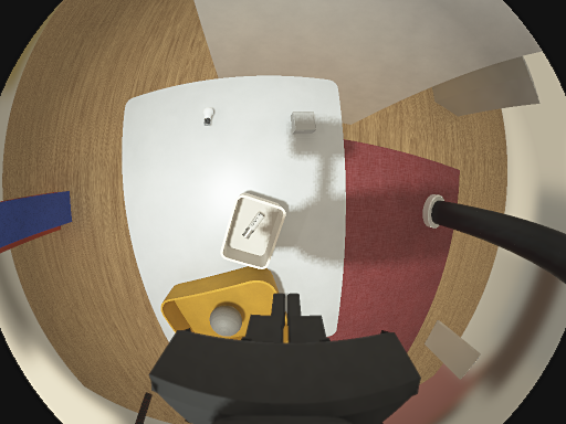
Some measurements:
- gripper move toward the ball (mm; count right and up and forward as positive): [-111, -170, 144]
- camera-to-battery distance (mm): 324
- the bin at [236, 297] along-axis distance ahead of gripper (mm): 204
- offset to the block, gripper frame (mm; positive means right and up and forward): [28, 177, 211]
